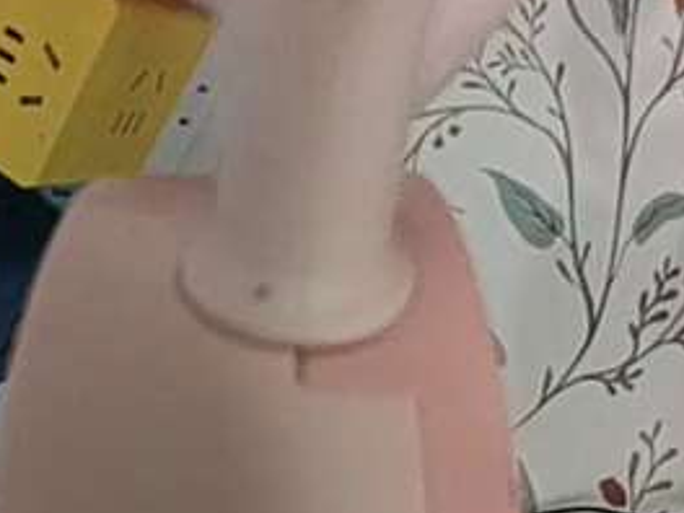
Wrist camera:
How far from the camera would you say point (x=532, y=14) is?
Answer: 27.2cm
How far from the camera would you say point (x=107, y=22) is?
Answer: 21.9cm
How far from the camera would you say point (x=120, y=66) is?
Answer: 23.3cm
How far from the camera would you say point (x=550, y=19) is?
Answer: 27.0cm
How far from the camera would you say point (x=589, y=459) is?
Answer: 28.0cm
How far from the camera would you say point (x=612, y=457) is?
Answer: 27.7cm
